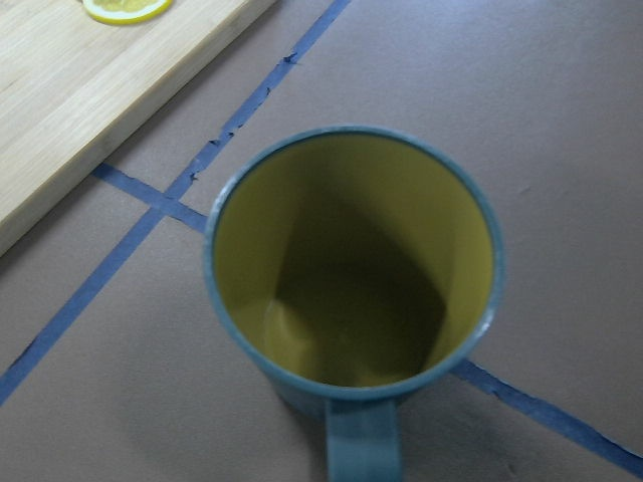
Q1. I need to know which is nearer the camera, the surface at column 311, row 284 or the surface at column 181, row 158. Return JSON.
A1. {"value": "surface at column 311, row 284"}

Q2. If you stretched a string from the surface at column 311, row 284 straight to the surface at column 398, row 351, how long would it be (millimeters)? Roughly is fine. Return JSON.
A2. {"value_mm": 49}

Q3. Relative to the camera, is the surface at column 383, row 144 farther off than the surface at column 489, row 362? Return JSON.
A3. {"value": false}

